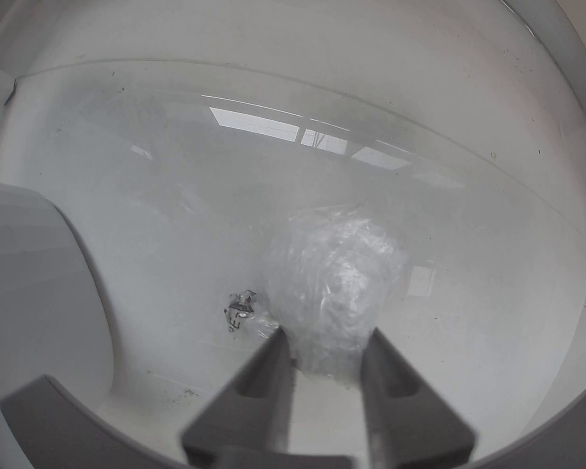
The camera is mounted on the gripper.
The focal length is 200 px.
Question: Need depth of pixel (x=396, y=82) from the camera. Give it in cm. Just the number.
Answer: 11.3

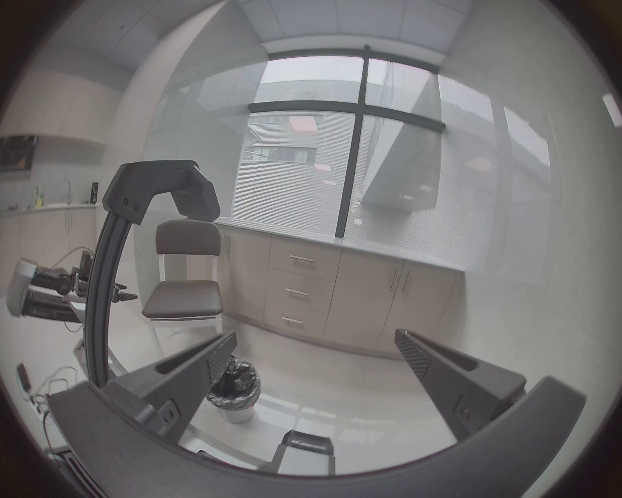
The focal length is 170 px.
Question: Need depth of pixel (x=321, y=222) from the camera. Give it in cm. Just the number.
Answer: 148.1

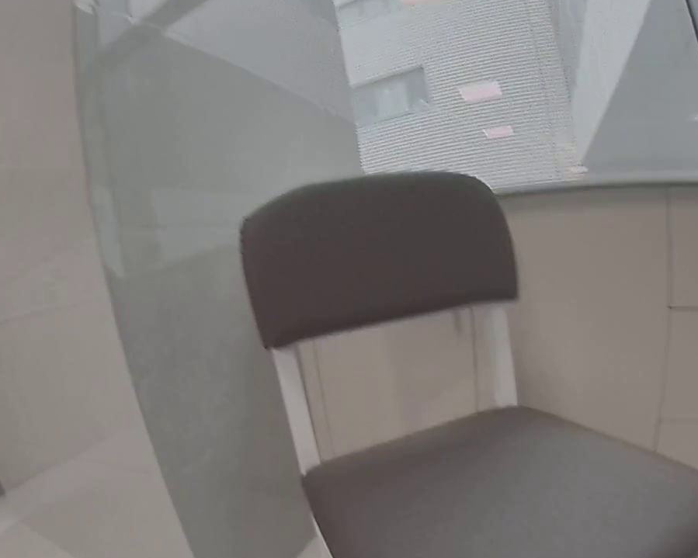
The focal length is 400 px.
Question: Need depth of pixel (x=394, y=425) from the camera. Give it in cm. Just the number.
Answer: 88.7

